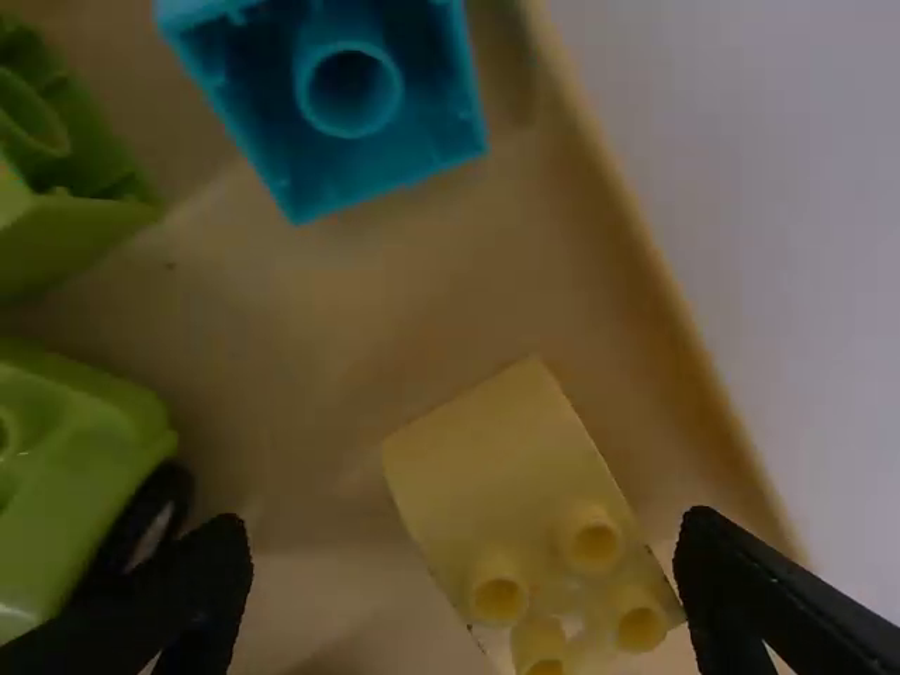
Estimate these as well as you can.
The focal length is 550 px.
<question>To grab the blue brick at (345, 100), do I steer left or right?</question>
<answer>left</answer>
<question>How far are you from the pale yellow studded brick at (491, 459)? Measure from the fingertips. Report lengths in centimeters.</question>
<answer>1.6cm</answer>
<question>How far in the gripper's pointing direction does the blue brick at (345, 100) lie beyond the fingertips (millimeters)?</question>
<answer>15mm</answer>
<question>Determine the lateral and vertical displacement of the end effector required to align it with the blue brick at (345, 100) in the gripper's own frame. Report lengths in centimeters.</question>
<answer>1.7cm to the left / 6.9cm up</answer>
